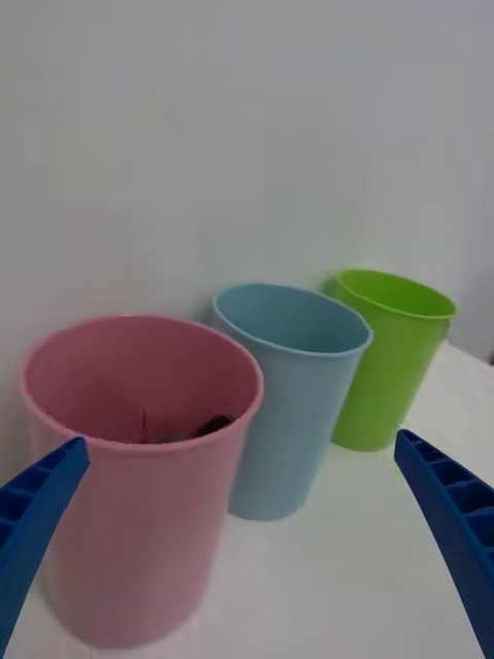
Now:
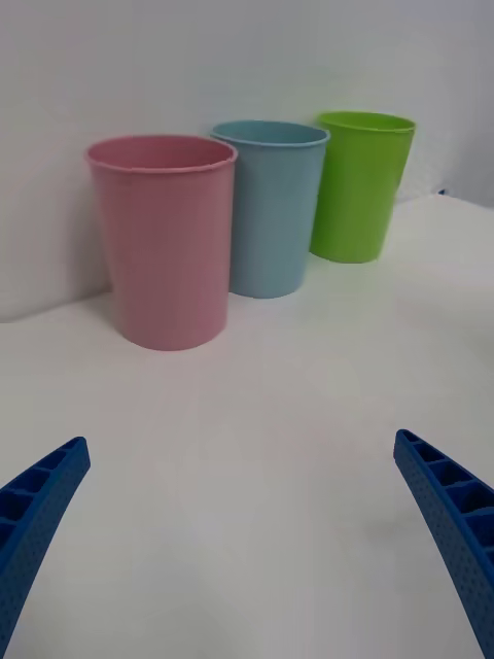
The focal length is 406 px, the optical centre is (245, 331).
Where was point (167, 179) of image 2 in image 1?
[154, 460]
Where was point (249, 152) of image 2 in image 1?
[269, 358]
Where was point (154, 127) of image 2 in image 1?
[137, 298]
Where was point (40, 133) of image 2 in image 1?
out of view
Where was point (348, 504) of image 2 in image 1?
out of view
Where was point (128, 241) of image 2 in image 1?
[74, 524]
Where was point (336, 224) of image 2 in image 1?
[351, 407]
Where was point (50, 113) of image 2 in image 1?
out of view
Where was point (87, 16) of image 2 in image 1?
[60, 168]
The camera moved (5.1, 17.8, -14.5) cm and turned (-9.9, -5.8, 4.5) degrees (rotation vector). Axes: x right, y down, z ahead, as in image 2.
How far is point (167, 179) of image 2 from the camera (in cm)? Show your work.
Same point in image 1: (154, 460)
Lens distortion: small
Without the rotation = (154, 460) rotated by (9.9, 5.8, -4.5) degrees = (206, 389)
Disparity in y = 389 − 179 = 210 px
Pixels from centre = 389 − 331 = 58 px
Depth = (focal length × move down − pixels from centre × move ahead) ÷ disparity = (406 × 17.8 − 58 × (-14.5)) ÷ 210 = (7226.8 − (-841)) ÷ 210 = 8067.8 ÷ 210 = 38.4 cm
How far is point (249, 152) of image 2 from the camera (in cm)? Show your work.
Same point in image 1: (269, 358)
Lens distortion: small
Without the rotation = (269, 358) rotated by (9.9, 5.8, -4.5) degrees = (310, 284)
Disparity in y = 284 − 152 = 132 px
Pixels from centre = 284 − 331 = -47 px
Depth = (focal length × move down − pixels from centre × move ahead) ÷ disparity = (406 × 17.8 − (-47) × (-14.5)) ÷ 132 = (7226.8 − 681.5) ÷ 132 = 6545.3 ÷ 132 = 49.6 cm
